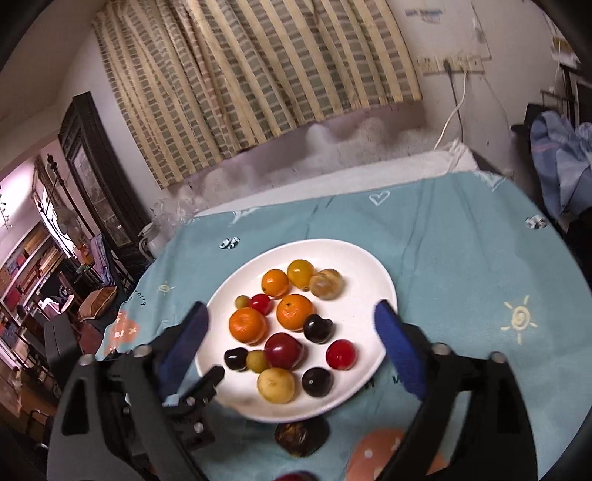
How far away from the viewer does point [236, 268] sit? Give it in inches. Around 16.2 in
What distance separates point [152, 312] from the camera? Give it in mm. Around 391 mm
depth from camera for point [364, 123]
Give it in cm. Around 85.6 cm
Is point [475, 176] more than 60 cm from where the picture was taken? No
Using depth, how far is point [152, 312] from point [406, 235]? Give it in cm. Around 49.1 cm
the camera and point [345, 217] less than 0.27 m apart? No
